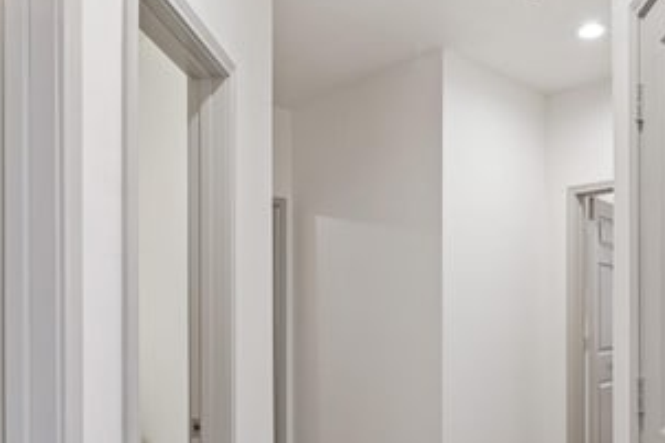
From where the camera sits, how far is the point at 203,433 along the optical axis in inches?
76.2

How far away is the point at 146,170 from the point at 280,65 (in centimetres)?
114

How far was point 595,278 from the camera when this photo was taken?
3683mm

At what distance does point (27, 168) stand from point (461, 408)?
104 inches

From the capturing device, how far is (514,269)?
358 cm

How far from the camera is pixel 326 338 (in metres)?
3.90

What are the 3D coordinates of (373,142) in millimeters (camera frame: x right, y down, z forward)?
(277, -466, 3728)

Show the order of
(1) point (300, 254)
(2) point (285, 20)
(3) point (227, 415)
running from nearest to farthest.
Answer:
(3) point (227, 415)
(2) point (285, 20)
(1) point (300, 254)

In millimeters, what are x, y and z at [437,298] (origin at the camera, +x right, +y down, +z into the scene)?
(588, 434, 3168)

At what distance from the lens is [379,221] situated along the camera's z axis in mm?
3592

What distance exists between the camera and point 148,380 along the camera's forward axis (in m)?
2.97

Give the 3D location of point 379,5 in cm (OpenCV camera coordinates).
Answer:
(25, -101, 299)

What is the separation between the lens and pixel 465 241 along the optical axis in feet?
10.9

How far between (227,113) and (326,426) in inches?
96.5

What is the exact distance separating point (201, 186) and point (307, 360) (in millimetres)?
2274

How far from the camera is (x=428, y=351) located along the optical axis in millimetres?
3175

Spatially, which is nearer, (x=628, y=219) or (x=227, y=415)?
(x=628, y=219)

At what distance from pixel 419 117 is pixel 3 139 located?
2.58m

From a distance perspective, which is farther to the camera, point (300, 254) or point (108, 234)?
point (300, 254)

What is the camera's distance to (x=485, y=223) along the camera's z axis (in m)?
3.44

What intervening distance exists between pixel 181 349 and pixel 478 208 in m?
1.80

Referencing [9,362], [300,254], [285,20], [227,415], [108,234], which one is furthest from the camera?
[300,254]
